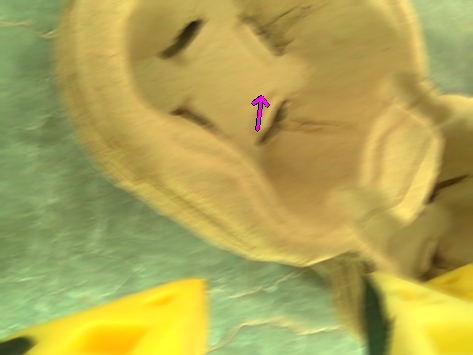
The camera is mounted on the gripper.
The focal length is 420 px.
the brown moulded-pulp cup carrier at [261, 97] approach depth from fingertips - 80 mm
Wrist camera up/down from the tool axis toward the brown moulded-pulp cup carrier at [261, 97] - Up
